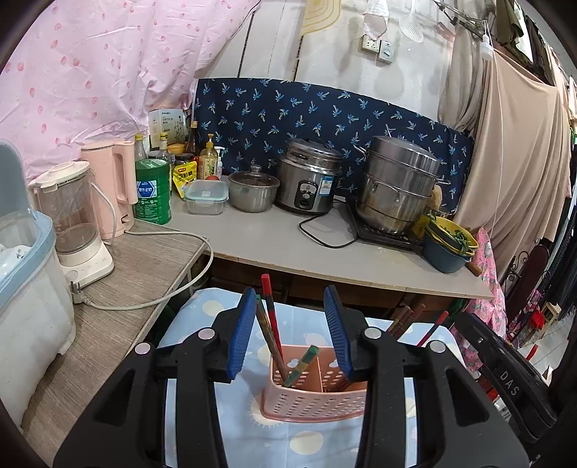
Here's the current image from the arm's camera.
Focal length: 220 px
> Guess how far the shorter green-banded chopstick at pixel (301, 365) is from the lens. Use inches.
6.1 inches.
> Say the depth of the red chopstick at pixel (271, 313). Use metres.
0.214 metres.
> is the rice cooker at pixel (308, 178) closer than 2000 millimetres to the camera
Yes.
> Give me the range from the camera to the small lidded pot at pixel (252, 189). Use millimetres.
734 millimetres.
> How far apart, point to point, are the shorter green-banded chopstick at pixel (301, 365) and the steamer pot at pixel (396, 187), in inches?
25.6 inches.
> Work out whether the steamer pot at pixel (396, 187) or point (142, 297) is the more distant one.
The steamer pot at pixel (396, 187).
